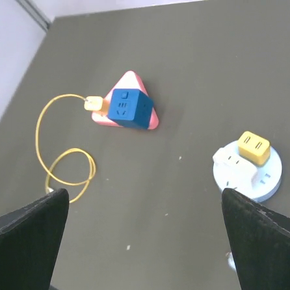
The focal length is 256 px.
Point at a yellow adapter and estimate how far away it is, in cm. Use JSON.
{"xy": [254, 147], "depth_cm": 35.2}
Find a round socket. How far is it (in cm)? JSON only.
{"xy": [255, 181], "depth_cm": 36.6}
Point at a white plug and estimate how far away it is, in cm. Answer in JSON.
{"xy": [232, 161], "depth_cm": 34.3}
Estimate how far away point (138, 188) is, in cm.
48.6
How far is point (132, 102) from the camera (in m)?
0.449
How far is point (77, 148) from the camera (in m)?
0.583
